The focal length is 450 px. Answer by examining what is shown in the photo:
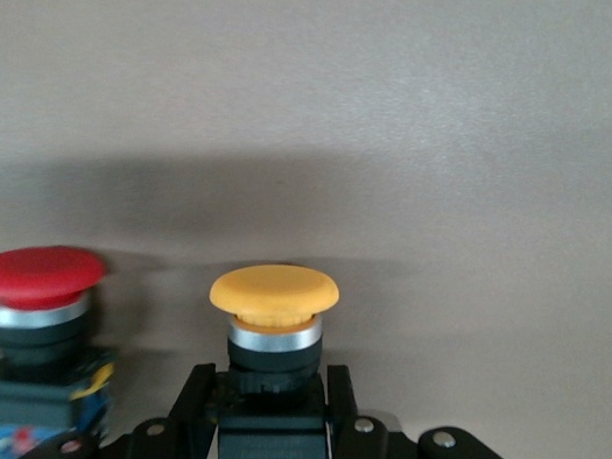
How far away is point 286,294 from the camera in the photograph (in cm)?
13.0

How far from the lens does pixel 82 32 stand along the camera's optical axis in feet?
0.488

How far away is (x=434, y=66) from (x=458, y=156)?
0.105ft

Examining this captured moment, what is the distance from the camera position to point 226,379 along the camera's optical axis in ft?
0.466

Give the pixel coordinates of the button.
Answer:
(273, 294)

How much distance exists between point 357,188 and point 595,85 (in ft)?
0.294

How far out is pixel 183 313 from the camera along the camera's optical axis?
16.8 centimetres

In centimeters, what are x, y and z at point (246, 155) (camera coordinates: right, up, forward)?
(-2.1, 2.6, 15.8)

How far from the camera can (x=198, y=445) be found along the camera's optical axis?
0.129m

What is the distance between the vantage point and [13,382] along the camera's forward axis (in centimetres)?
14.5

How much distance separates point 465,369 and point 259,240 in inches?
3.68

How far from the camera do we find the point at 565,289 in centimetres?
16.9

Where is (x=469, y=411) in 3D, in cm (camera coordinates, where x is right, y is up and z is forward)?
(6.4, -7.1, 17.7)

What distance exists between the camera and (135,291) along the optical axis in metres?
0.166

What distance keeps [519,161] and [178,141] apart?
0.120 m
